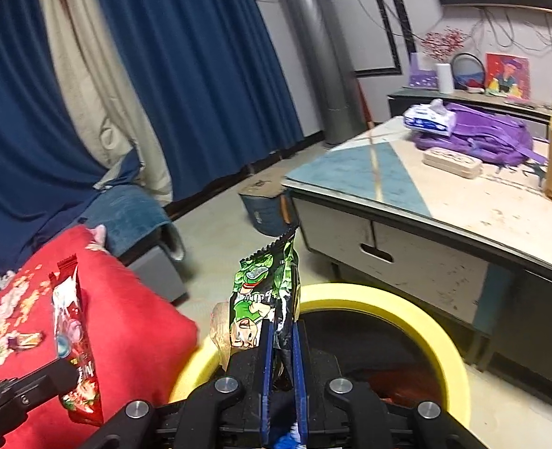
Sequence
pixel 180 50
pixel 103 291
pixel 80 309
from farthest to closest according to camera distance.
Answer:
1. pixel 180 50
2. pixel 103 291
3. pixel 80 309

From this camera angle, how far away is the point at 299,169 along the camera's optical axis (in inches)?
34.39

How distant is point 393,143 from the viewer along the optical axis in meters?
0.853

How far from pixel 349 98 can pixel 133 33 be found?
1.652 meters

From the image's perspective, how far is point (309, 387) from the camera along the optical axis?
0.245 ft

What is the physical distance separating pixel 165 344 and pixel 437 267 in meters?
0.533

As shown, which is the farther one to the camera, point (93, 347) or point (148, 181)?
point (148, 181)

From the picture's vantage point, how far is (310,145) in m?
2.447

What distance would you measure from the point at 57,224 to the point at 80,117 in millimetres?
645

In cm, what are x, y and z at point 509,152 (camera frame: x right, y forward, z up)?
(60.8, 55.0, 21.4)

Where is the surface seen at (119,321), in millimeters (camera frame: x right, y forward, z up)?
(-170, 263, -100)

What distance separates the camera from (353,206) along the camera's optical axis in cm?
65.3

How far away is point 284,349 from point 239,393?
0.135 ft

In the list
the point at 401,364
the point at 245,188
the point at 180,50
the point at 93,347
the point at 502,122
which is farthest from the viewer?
the point at 180,50

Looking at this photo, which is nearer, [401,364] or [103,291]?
[401,364]

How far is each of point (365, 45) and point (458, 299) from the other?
2.108 m

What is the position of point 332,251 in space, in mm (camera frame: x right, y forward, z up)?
(172, 853, -80)

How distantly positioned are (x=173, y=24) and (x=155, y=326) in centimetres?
203.6

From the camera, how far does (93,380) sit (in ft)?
0.412

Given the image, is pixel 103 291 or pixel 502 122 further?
pixel 502 122

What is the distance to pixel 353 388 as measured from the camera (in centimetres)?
7.2

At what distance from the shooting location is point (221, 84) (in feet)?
6.092

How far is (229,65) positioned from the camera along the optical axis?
184.2cm
